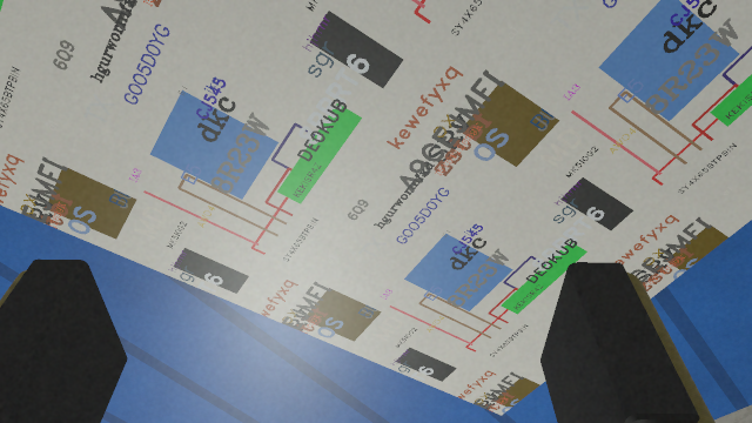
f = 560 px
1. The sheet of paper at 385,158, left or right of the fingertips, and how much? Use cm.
right by 1.0
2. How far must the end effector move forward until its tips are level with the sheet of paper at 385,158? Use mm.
74
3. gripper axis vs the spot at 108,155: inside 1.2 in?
no
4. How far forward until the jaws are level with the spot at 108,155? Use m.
0.072
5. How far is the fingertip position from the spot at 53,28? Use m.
0.106
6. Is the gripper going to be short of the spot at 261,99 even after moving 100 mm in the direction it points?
no
